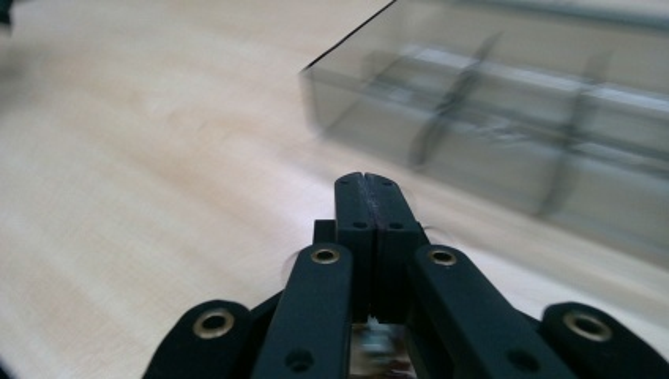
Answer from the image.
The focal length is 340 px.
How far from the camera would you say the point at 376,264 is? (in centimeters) 8.2 cm
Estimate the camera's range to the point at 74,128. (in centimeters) 22.6 cm
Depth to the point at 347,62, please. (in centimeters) 20.0 cm
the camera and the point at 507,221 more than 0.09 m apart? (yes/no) Yes
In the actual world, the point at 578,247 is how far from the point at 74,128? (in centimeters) 29.4 cm
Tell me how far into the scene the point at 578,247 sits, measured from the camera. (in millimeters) 142 mm
